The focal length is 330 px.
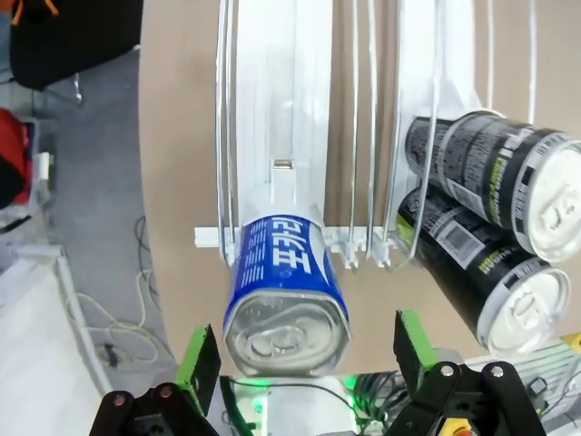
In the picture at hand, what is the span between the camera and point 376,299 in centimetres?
29.5

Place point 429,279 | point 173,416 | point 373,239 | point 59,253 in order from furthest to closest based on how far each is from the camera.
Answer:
1. point 59,253
2. point 429,279
3. point 373,239
4. point 173,416

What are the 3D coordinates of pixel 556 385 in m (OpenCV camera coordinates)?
(0.722, 0.419, 0.638)

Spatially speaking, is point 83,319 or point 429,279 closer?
point 429,279

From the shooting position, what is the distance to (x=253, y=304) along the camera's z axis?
0.118 m

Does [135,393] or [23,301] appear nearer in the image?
[23,301]

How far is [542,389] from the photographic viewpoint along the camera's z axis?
57.7cm

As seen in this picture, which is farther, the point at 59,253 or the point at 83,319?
the point at 83,319

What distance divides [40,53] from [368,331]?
94.8cm

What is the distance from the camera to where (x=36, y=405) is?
3.139 feet

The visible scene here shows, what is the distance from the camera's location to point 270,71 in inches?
8.25

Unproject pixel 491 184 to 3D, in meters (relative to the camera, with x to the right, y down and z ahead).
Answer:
(0.086, -0.022, 0.126)

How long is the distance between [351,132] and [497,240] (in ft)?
0.435

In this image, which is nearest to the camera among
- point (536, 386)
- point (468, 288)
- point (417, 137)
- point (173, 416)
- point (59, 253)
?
point (173, 416)

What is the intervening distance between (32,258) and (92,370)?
684 mm

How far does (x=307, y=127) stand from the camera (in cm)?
22.5

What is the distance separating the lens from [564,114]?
0.233m

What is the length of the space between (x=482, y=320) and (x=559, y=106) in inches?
10.16

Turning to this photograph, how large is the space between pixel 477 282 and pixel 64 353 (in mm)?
1739

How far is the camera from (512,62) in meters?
0.214

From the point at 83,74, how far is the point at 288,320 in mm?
1360

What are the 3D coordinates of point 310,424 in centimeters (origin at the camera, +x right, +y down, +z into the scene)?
(2.1, 28.1, 43.1)

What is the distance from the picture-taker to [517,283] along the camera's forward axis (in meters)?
0.121
